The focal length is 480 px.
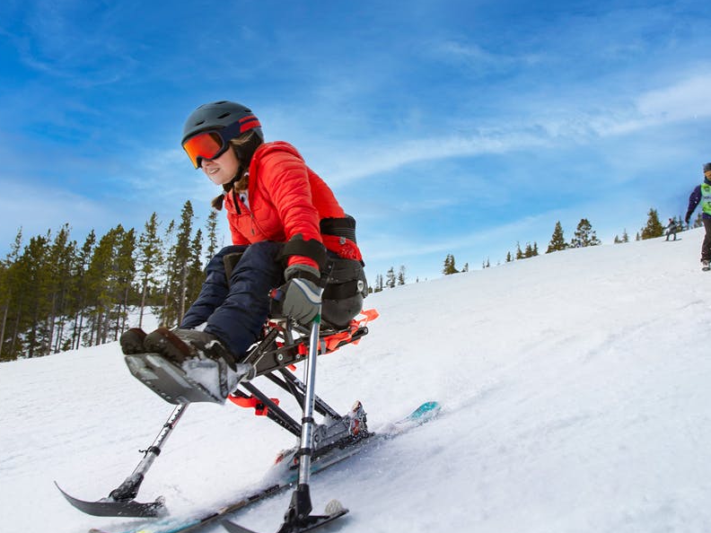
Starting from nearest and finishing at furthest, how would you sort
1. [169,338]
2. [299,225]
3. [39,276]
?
[169,338] → [299,225] → [39,276]

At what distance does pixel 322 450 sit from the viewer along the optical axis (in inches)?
132

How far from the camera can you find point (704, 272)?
969 cm

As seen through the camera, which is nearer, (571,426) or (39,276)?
(571,426)

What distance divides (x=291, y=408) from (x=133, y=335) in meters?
4.87

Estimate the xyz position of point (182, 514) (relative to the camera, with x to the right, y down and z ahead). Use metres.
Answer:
(-0.96, 1.37, 2.62)

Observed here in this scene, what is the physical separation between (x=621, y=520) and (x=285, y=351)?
6.33ft

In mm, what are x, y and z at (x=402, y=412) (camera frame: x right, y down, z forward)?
(484, 1497, 4833)

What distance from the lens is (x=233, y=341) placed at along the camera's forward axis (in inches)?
92.1

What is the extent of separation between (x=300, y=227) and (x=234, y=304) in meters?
0.54

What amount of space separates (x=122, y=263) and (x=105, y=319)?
6696 mm

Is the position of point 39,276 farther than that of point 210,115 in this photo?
Yes

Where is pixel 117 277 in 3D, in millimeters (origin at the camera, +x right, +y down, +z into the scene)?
(-25169, 1232, 51095)

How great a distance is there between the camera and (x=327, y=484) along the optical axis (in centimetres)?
278

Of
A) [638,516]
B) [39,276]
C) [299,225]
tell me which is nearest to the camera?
[638,516]

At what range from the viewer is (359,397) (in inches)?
238

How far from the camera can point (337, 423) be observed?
3561mm

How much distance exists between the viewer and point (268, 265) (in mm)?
2612

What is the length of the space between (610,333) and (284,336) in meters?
4.31

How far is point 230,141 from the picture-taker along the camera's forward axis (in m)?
3.07

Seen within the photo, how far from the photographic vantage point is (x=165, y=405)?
754 cm

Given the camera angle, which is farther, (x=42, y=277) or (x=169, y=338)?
(x=42, y=277)

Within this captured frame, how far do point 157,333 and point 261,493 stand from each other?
1.25 meters
